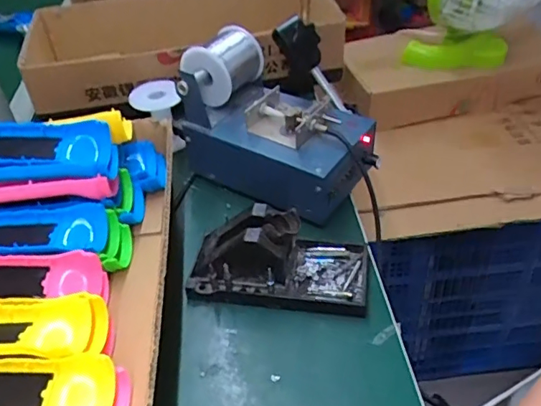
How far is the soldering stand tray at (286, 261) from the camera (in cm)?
46.8
